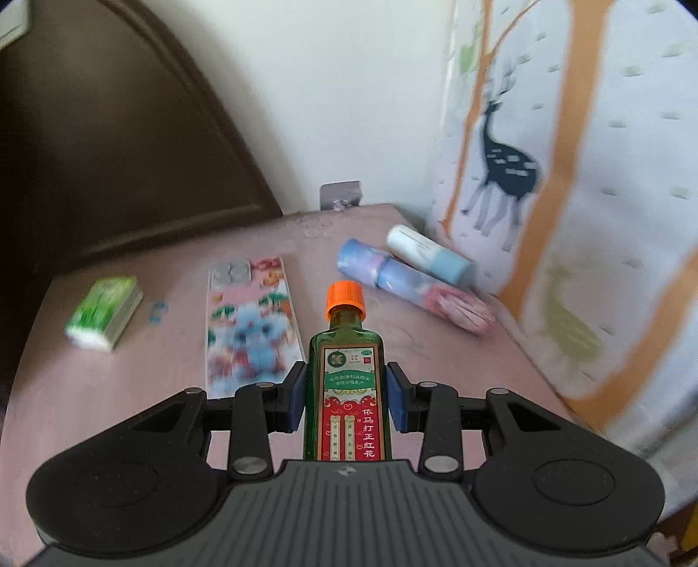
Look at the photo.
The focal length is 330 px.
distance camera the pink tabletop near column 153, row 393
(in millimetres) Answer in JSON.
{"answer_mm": 204}
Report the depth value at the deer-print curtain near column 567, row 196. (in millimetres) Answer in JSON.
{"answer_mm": 171}
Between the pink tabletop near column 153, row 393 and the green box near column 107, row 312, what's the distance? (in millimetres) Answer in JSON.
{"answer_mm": 89}
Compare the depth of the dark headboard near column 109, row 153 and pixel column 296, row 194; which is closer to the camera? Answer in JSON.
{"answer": "dark headboard near column 109, row 153"}
